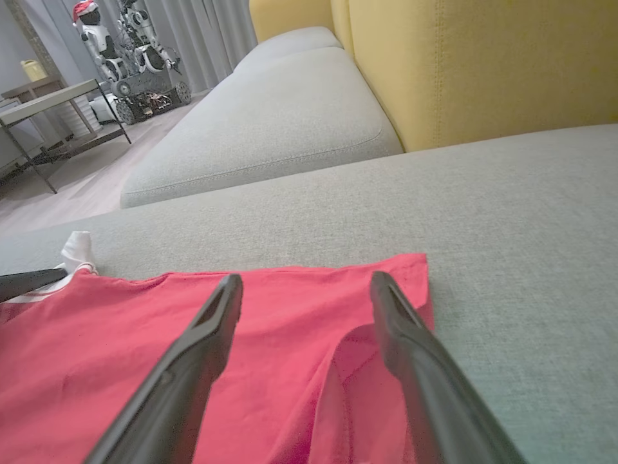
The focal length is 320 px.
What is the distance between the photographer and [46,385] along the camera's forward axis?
0.19m

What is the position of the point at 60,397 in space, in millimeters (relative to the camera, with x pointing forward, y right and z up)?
(185, -158, -104)

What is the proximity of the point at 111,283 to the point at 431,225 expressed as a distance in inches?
10.30

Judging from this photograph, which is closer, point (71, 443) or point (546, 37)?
point (71, 443)

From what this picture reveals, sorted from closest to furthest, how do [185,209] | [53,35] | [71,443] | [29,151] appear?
[71,443] → [185,209] → [29,151] → [53,35]

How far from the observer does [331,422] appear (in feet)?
0.43

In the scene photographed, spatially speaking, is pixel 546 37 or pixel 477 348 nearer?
pixel 477 348

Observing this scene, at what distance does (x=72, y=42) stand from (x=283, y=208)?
14.263 feet

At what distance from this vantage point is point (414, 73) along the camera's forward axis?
48.7cm

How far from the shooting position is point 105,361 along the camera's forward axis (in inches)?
7.70

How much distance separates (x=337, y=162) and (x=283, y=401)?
45.1 cm

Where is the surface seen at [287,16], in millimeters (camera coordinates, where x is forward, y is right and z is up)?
(2497, -166, 1628)

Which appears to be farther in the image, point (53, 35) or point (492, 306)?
point (53, 35)

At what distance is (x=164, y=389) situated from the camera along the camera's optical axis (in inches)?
2.53

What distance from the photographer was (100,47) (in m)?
3.04

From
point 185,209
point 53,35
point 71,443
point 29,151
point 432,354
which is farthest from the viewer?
point 53,35

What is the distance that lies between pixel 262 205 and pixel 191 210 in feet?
0.33

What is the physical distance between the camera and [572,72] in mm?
416

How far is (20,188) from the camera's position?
84.61 inches

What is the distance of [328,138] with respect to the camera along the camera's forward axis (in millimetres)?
565

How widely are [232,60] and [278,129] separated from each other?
337.9 centimetres

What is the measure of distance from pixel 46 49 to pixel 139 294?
3.76m

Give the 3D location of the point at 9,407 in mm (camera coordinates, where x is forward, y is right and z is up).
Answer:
(183, -193, -112)
